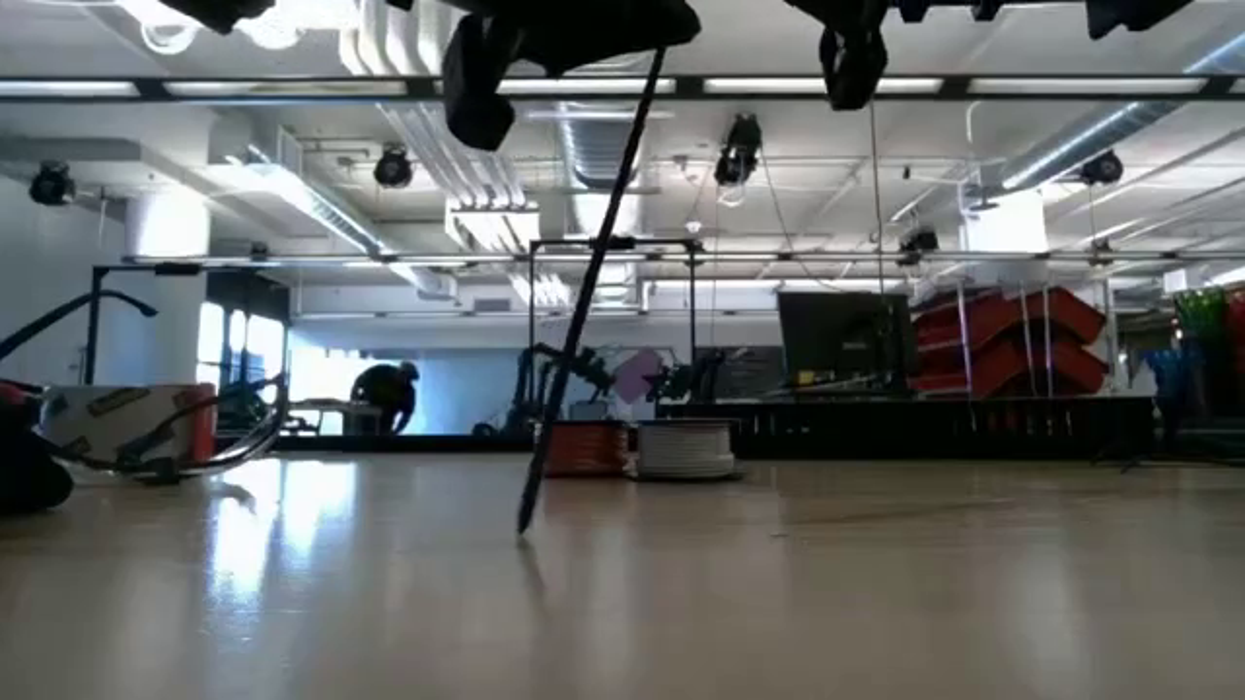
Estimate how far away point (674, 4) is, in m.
0.297
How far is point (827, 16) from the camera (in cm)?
36.0
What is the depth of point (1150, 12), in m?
0.371
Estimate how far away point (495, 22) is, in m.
0.265
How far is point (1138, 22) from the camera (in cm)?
37.9
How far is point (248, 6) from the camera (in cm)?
26.3
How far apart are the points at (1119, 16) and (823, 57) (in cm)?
16.1
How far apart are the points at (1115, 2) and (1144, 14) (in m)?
0.051
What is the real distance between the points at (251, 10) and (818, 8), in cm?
28.7
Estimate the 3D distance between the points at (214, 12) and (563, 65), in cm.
14.4
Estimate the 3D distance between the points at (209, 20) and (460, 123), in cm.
10.9
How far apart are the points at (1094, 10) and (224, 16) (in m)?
0.445
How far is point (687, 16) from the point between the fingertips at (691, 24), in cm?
1.4
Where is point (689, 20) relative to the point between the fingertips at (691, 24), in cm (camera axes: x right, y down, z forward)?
-0.2, 0.5, -1.4
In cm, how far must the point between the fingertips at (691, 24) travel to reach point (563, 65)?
7.7
